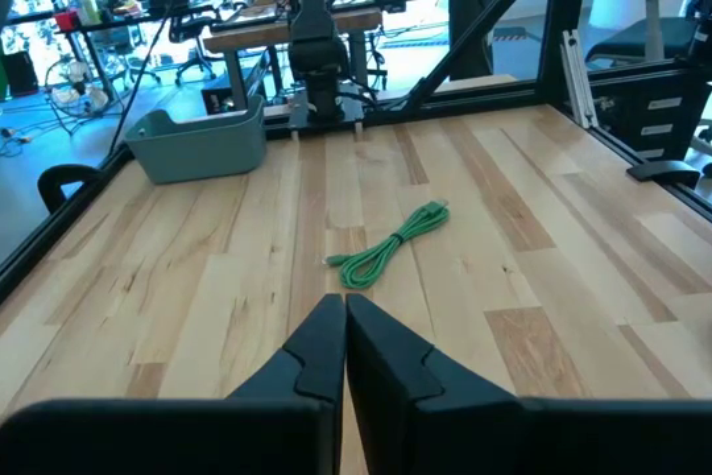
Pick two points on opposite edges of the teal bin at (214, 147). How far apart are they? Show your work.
Real span: about 20.0 cm
Edges: (134, 151), (264, 132)
Apparent span = sqrt((264 - 134)^2 + (151 - 132)^2) = 131 px
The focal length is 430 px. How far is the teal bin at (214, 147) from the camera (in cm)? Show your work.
Depth = focal length * real span / apparent span = 430 * 20.0 / 131 = 65.6 cm
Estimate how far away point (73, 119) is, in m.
4.411
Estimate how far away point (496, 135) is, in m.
0.634
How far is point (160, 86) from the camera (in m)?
4.508
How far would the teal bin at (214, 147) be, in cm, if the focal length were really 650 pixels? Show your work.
Depth = focal length * real span / apparent span = 650 * 20.0 / 131 = 99.2 cm
